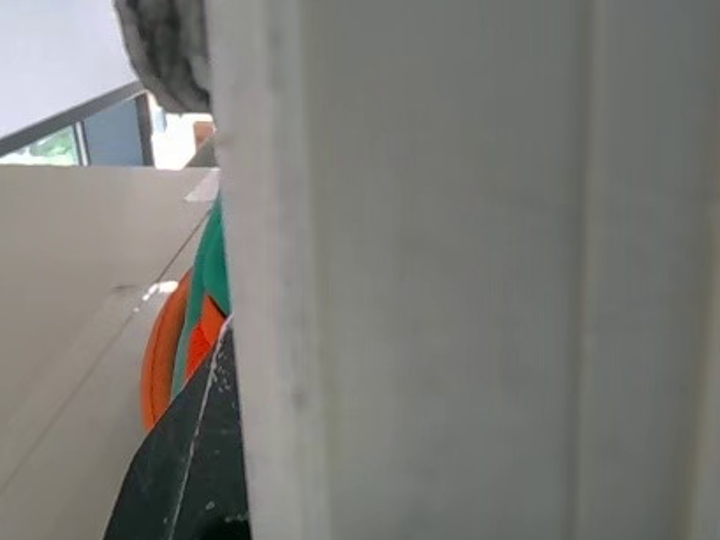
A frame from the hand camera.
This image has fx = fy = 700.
### Tell me how far into the scene the point at (233, 498) sits, measured from the camera.
approx. 6.3 centimetres

### Quick one: depth of the point at (627, 51)?
approx. 5.2 centimetres

### Can you tell how far the point at (169, 2) is from the camera?
approx. 5.9 centimetres

